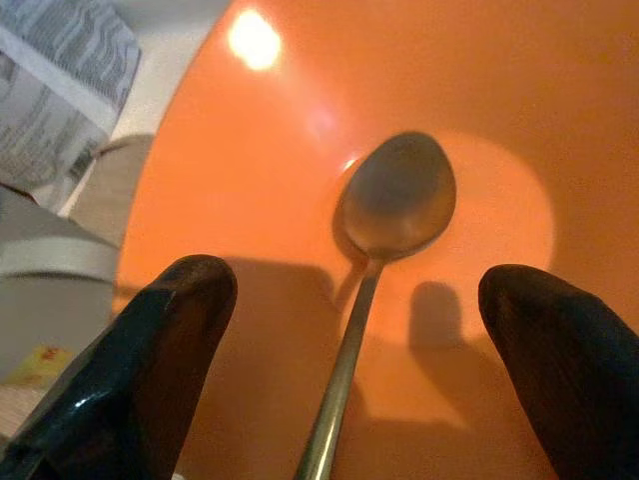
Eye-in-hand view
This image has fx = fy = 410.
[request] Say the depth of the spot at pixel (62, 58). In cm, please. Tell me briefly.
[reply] Roughly 23.1 centimetres from the viewpoint.
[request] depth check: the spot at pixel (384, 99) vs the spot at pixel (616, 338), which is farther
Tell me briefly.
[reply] The spot at pixel (384, 99), by depth.
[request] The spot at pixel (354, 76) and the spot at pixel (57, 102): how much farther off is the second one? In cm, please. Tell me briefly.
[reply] Something like 5.8 centimetres.
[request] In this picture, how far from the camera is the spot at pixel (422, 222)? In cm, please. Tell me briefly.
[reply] Maybe 14.3 centimetres.
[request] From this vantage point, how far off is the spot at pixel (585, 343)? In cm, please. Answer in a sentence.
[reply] It's 6.5 centimetres away.
